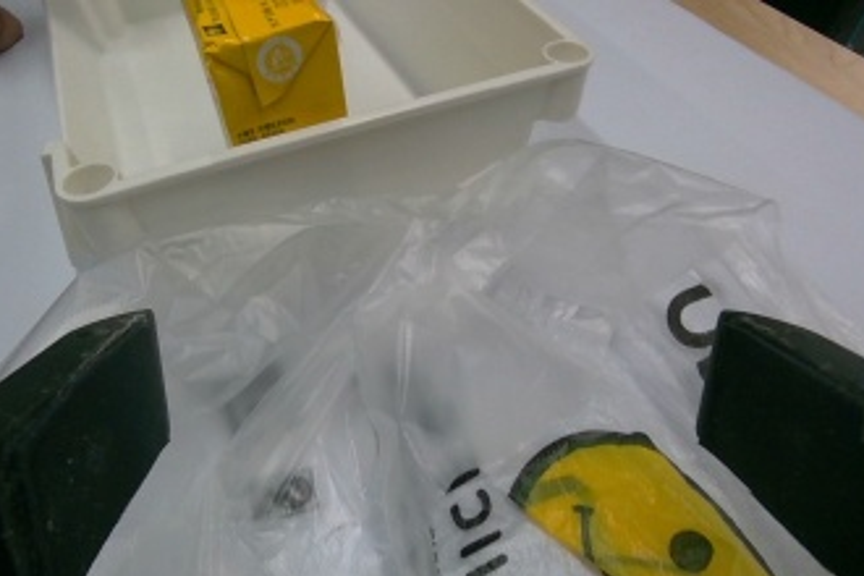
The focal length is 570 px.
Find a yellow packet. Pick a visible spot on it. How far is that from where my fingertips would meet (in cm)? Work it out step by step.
Where the fingertips would meet: at (444, 347), depth ≈ 11.2 cm
Yellow packet: at (276, 74), depth ≈ 17.7 cm
Ahead = object depth - fingertip depth = 17.7 - 11.2 = 6.5 cm
Right of the fingertips ≈ -4.7 cm
Down from the fingertips ≈ -8.1 cm
Distance = sqrt(ahead^2 + right^2 + down^2) = sqrt(6.5^2 + (-4.7)^2 + (-8.1)^2) = 11.4 cm
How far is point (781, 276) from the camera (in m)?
0.164
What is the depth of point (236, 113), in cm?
18.2
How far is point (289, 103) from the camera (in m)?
0.186
